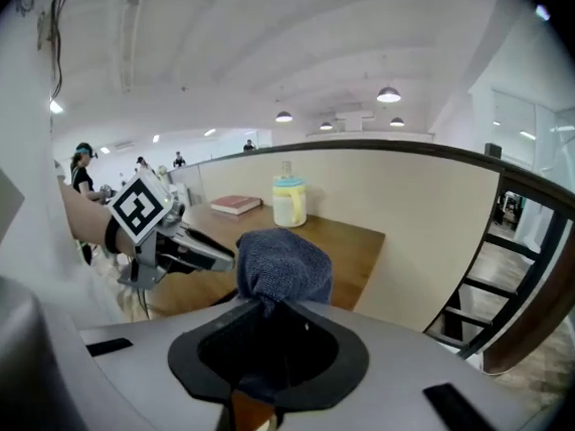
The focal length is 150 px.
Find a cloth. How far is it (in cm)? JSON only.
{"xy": [280, 266], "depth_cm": 10.5}
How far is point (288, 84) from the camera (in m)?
3.402
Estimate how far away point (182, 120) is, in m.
3.423
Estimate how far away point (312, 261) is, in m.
0.115
